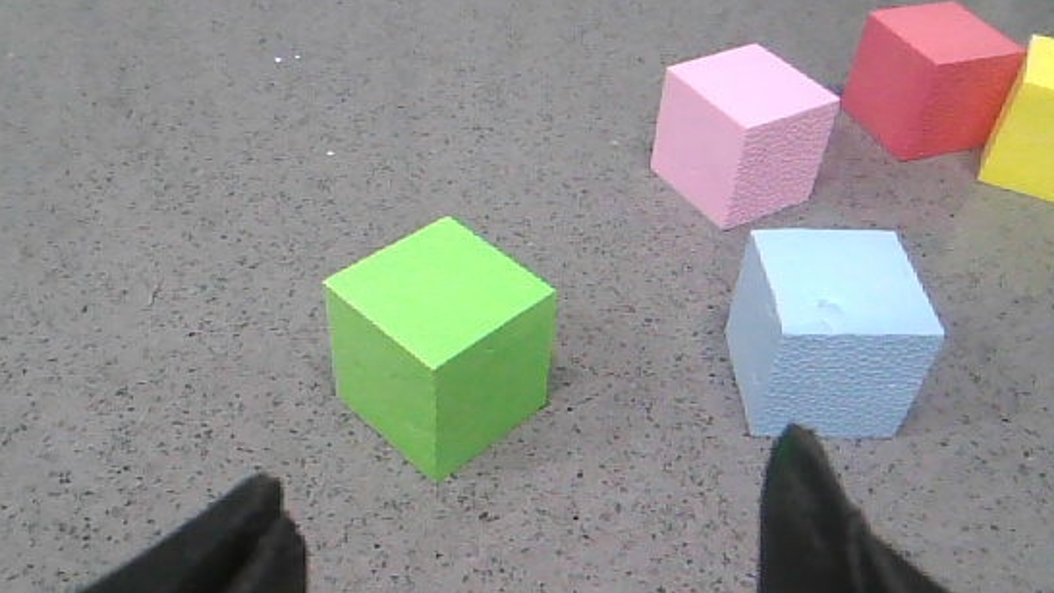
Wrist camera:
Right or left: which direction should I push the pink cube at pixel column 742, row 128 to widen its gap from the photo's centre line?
right
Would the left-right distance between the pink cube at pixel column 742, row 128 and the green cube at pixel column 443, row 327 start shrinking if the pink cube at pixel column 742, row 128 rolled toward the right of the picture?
no
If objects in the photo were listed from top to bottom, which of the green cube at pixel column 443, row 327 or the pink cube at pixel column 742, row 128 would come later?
the green cube
